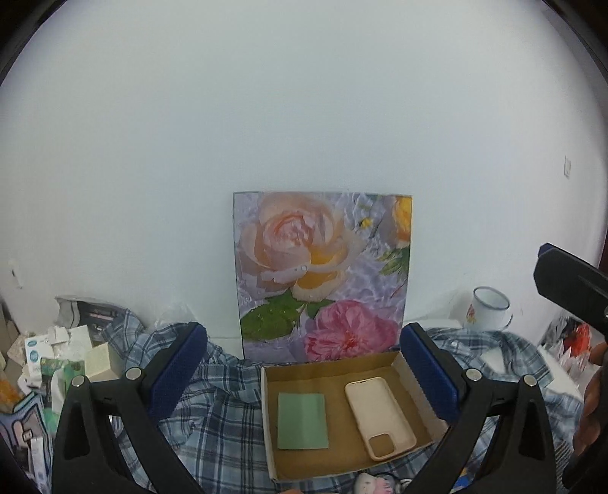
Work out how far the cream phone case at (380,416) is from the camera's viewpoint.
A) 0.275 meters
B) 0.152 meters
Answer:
A)
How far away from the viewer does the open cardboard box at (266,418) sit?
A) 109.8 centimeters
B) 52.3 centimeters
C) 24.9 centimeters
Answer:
C)
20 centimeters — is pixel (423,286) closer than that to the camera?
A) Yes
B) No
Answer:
B)
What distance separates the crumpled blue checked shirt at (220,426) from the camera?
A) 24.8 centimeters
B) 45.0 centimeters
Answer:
A)
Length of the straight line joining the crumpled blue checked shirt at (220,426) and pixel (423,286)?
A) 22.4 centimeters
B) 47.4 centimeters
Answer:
B)
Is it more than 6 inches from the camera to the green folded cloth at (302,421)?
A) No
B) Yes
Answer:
B)
